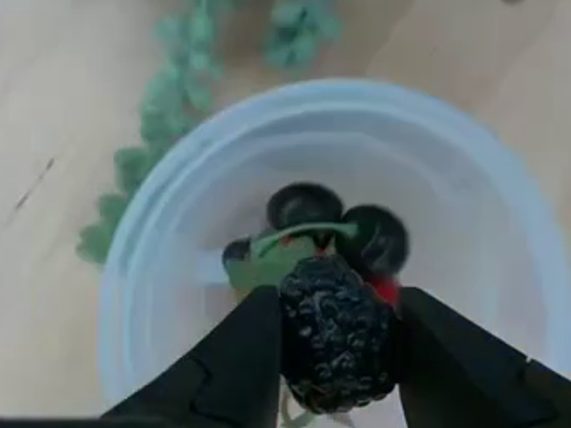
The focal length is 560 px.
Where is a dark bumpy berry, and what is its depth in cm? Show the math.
Position in the image: (337, 318)
Endpoints: (335, 257), (342, 412)
Apparent size = √((342 − 335)² + (412 − 257)²) = 155 px
True size ≈ 2.8 cm
Depth = focal length × true size / apparent size = 560 × 2.8 / 155 = 10.1 cm
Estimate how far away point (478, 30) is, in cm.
22.4
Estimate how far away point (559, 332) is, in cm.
13.8
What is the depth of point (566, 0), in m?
0.230
